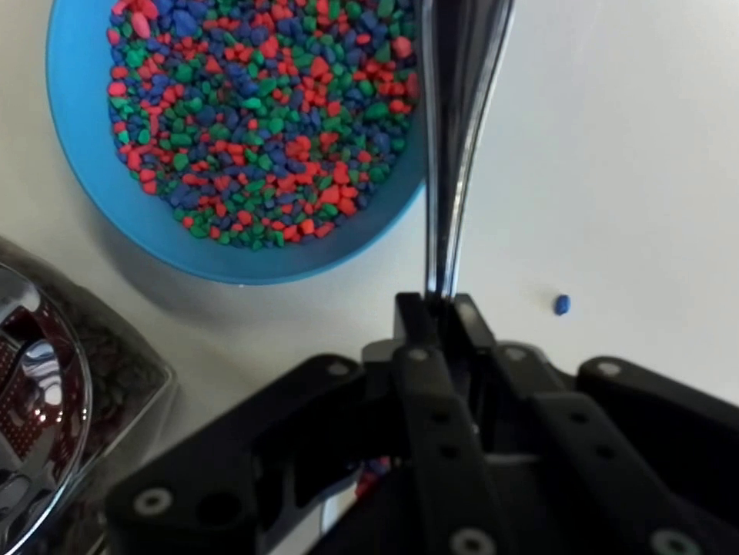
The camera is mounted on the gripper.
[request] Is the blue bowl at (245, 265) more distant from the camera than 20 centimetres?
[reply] yep
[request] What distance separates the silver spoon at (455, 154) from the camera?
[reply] approx. 13.7 centimetres
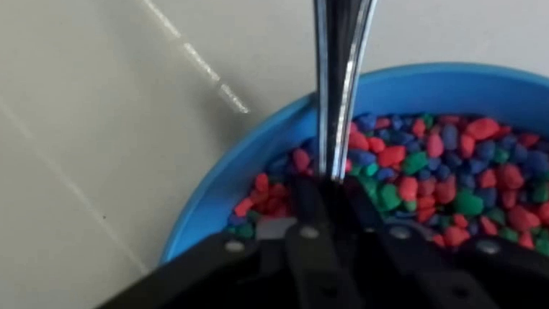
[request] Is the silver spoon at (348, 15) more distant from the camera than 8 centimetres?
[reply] yep
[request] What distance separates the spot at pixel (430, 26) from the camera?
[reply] approx. 22.1 centimetres
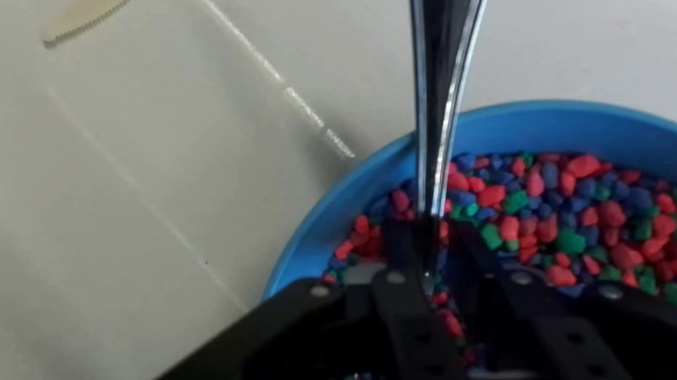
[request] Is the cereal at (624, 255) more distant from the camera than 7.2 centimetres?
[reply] yep
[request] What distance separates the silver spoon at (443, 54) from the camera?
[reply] approx. 13.1 centimetres
